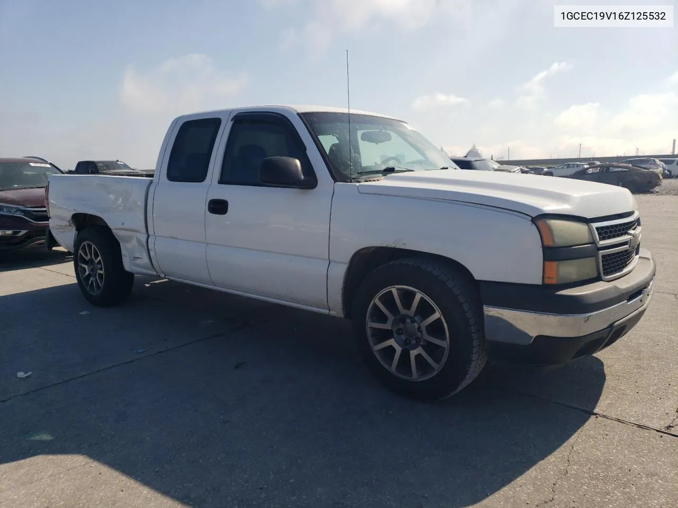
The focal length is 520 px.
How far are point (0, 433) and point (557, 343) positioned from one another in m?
3.20

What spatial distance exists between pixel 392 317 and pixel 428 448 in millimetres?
838

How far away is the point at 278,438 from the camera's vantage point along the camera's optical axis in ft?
9.55

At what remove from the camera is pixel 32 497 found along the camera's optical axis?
246 centimetres

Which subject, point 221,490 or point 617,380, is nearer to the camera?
point 221,490

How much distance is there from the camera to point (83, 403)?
339cm

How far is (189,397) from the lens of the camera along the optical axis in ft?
11.3

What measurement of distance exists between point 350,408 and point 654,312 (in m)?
3.47

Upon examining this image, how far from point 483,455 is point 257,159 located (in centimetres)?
269

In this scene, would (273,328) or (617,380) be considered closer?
(617,380)

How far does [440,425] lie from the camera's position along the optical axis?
3043 mm

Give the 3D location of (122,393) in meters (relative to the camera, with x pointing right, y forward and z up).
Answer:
(-1.47, 3.53, -0.95)

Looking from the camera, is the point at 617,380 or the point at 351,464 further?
the point at 617,380

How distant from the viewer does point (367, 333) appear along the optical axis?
11.3 feet

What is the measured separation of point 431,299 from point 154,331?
2902mm

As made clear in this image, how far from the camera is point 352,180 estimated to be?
3.65 meters

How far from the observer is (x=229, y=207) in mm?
4141

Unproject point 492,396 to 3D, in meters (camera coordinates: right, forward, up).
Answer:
(1.00, 3.39, -0.93)

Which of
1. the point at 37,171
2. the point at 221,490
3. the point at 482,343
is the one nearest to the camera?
the point at 221,490

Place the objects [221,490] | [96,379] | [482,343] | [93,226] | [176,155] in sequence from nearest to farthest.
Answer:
[221,490] < [482,343] < [96,379] < [176,155] < [93,226]

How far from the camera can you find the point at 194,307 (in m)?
5.64

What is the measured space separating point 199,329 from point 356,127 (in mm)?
2361

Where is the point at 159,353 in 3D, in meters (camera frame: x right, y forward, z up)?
(-1.48, 4.27, -0.82)
